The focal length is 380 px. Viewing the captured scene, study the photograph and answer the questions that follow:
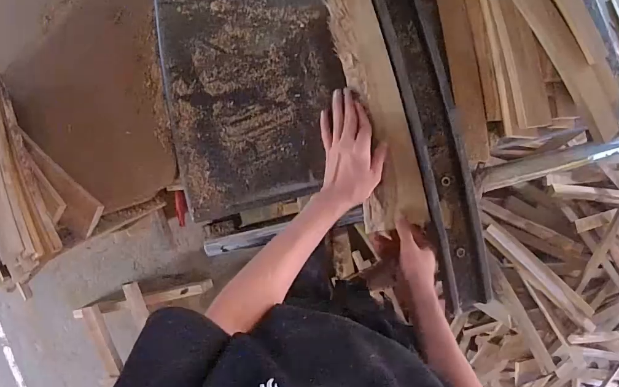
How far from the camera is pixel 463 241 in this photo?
0.583 metres

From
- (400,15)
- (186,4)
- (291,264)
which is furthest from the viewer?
(186,4)

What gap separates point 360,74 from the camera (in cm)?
58.7

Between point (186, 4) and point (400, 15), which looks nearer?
point (400, 15)

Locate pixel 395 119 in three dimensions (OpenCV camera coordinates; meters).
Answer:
(0.133, -0.117, 0.575)

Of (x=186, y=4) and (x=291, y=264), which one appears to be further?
(x=186, y=4)

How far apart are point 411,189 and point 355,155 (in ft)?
0.358

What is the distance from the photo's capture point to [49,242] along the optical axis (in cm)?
61.1

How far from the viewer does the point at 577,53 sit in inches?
18.22

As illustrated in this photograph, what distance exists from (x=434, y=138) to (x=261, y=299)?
0.362m

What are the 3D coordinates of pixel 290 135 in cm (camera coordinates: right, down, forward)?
(-3.2, -9.5, 61.9)

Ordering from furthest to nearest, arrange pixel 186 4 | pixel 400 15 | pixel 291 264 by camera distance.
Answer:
1. pixel 186 4
2. pixel 400 15
3. pixel 291 264

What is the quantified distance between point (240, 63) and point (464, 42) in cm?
38.4

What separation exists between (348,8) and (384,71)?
0.418 ft

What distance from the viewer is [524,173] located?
2.084 ft

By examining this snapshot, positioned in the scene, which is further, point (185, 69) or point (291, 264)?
point (185, 69)

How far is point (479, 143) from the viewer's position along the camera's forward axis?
1.859 ft

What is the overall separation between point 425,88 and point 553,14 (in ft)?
0.853

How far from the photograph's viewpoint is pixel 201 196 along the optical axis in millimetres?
635

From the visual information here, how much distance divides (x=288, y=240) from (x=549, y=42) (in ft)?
1.675

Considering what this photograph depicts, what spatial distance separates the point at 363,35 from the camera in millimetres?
577

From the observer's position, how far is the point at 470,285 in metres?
0.593

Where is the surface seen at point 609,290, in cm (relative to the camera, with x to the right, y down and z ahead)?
(90.9, 29.4, 85.2)
